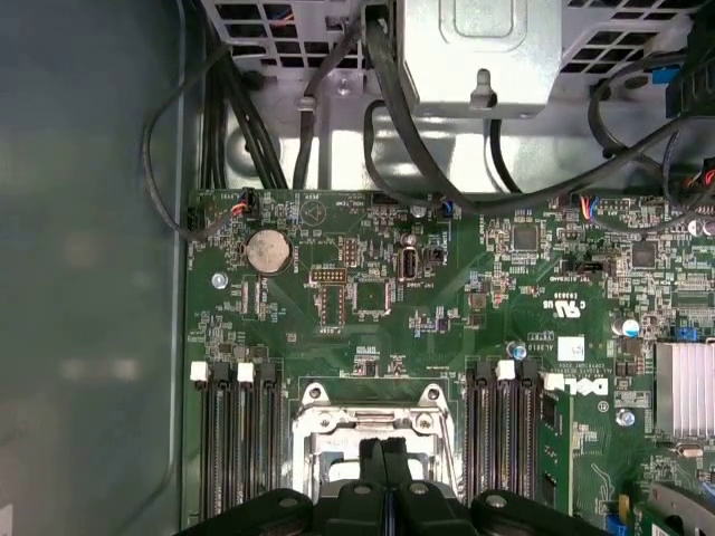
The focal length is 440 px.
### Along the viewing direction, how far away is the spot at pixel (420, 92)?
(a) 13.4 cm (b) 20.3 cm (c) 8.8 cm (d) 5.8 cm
(a)

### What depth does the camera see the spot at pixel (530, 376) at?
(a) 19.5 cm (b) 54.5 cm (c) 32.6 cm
(a)

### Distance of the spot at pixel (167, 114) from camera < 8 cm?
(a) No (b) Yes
(a)

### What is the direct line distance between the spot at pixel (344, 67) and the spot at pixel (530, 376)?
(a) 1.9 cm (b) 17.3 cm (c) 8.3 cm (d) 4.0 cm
(b)

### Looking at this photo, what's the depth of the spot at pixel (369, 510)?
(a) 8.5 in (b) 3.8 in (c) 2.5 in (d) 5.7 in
(b)

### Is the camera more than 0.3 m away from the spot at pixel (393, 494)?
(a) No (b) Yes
(a)

